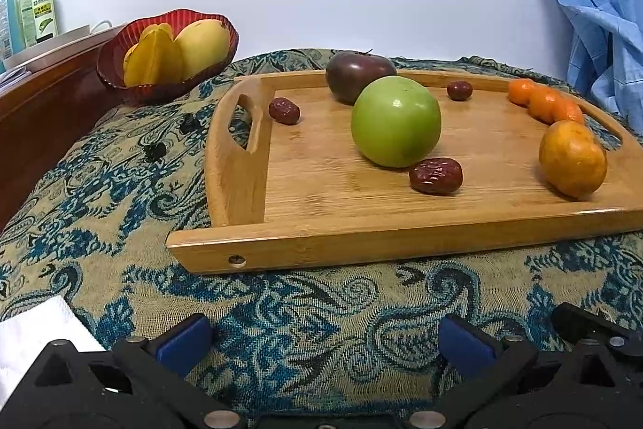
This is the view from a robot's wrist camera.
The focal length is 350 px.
When carrying the mango past obstacles, does the arm need less clearance than with the date?
1: no 2: yes
1
If the orange at (572, 157) were moved halfway toward the dark tomato at (352, 74), would it then be left of the dark tomato at (352, 74) in the camera's view?
1: yes 2: no
2
Would the orange at (572, 157) need a longer hook than the mango to pull it in to the camera?
1: no 2: yes
1
If depth keying removed only the more distant of the orange at (572, 157) and the mango, would the mango stay in the picture?
1: no 2: yes
1
If the image is revealed gradually from the bottom up, which of the starfruit or the orange at (572, 157) appears first?
1: the starfruit 2: the orange
2
For the longest reach from an image edge to the date, should the arm enter from the right or left edge?
1: left 2: right
1
